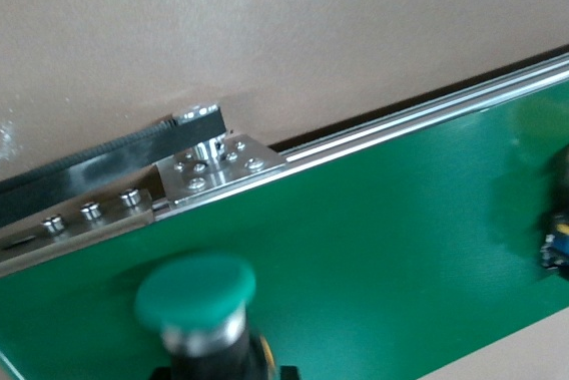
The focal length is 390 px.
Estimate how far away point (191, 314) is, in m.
0.135
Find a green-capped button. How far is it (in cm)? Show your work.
Pixel: (189, 294)
Opposite edges: (137, 292), (253, 292)
Size in pixels = 253 − 137 = 116 px
True size ≈ 4.5 cm
Depth = focal length × true size / size in pixels = 390 × 4.5 / 116 = 15.1 cm
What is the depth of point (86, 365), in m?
0.160
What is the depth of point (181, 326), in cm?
13.5
